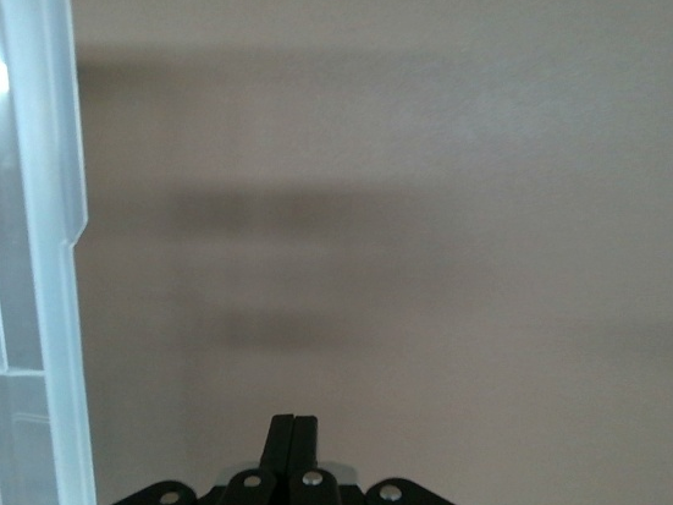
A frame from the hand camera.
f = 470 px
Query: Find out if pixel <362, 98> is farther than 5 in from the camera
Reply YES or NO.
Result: YES.
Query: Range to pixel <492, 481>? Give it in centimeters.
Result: Maybe 35.1 cm.
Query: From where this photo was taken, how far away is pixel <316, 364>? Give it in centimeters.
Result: Around 34.8 cm.
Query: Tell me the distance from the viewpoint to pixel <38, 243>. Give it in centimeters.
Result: Approximately 23.4 cm.
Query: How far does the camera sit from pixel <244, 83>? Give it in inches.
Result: Estimated at 12.4 in.
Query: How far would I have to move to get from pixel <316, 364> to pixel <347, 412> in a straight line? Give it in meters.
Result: That's roughly 0.044 m.
